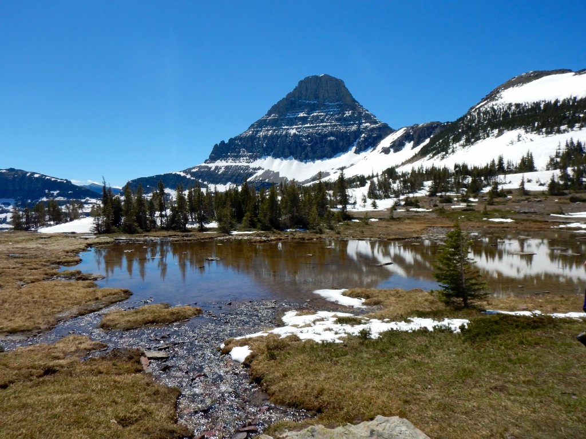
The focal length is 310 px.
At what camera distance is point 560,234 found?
226 ft

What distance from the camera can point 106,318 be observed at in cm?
2458

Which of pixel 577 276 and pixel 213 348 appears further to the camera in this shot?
pixel 577 276

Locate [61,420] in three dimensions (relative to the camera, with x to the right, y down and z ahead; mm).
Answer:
(-7523, 6556, 10039)

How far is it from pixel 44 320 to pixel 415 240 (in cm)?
6525

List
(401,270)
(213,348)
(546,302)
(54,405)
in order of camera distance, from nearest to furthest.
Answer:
(54,405) → (213,348) → (546,302) → (401,270)

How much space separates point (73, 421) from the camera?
10.1 m

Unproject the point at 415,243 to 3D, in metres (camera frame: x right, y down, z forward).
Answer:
(25.86, 5.03, 65.38)

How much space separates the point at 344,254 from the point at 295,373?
4209 centimetres

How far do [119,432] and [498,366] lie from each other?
14.3 m

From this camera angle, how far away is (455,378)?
12141mm

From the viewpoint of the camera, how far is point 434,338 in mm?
16453

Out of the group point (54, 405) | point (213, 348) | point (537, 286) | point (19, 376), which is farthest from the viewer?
point (537, 286)

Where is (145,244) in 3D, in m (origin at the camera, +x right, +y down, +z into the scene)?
(-36.28, 6.27, 76.06)

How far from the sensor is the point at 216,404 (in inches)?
524

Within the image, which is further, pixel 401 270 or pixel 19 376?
pixel 401 270

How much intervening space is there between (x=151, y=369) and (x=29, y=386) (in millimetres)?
5136

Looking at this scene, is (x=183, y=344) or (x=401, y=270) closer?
(x=183, y=344)

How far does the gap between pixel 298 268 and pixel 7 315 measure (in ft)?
101

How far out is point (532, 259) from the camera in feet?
144

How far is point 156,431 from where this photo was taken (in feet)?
35.1

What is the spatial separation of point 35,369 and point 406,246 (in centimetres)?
5859

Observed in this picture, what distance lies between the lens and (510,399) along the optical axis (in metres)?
10.2
